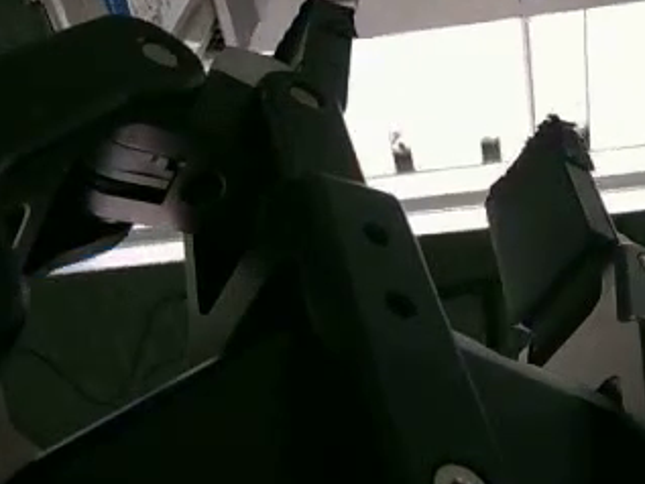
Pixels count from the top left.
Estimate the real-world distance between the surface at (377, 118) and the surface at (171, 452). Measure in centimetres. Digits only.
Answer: 29.5
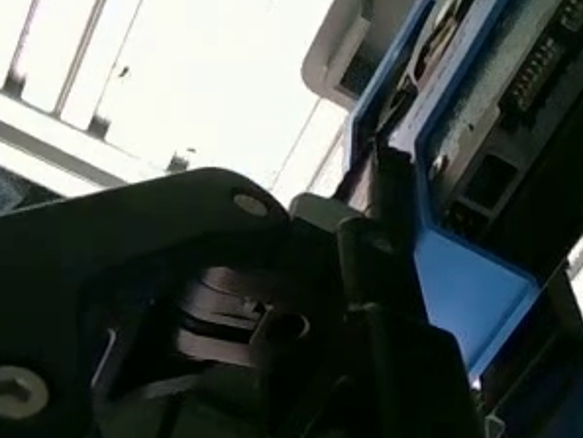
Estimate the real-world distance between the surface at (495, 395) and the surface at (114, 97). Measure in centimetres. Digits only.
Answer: 28.2
